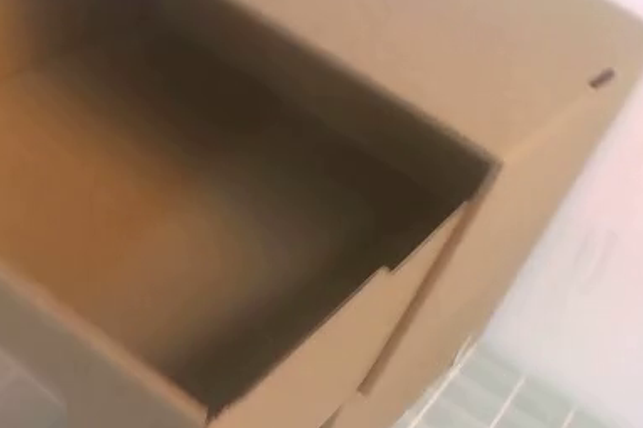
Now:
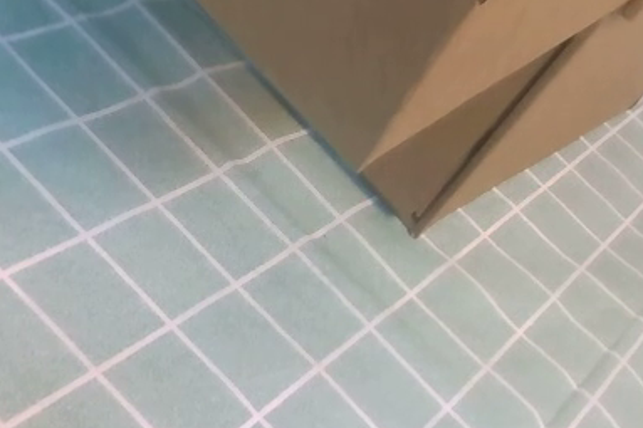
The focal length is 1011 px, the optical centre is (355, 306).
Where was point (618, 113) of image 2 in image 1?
[437, 377]
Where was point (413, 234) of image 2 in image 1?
out of view
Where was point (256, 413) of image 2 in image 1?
out of view
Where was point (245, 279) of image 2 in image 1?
out of view
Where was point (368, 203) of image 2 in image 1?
out of view
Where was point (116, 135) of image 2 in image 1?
out of view
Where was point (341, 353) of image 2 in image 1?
out of view
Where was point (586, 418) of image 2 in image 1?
out of view
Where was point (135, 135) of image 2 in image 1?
out of view
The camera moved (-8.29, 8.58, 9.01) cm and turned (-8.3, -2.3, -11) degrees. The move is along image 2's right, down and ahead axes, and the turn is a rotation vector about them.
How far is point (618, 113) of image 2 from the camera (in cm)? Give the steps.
Match in image 1: (437, 377)
Lens distortion: small
Without the rotation = (437, 377) rotated by (8.3, 2.3, 11) degrees = (477, 249)
Shift in x = 477 - 618 = -141 px
Pixels from centre = 477 - 355 = 122 px
Depth = (focal length * move right - pixels from centre * move ahead) / shift = (1011 * (-8.29) - 122 * 9.01) / (-141) = (-8381.19 - 1099.22) / (-141) = -9480.41 / (-141) = 67.2 cm
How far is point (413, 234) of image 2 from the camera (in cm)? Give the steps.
Match in image 1: out of view, so can't triangulate
Estimated depth ~ 48.7 cm
